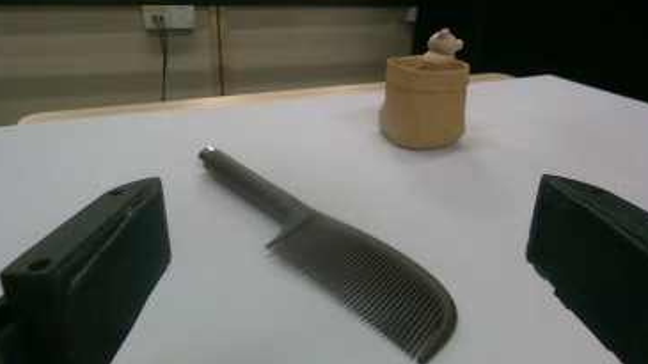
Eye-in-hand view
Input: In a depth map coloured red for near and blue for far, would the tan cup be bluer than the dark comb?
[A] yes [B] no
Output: A
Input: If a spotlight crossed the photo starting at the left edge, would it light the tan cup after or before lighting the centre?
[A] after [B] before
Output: A
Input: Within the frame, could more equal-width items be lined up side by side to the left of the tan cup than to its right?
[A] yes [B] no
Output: A
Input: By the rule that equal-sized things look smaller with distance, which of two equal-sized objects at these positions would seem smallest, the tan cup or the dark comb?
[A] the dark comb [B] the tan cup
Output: B
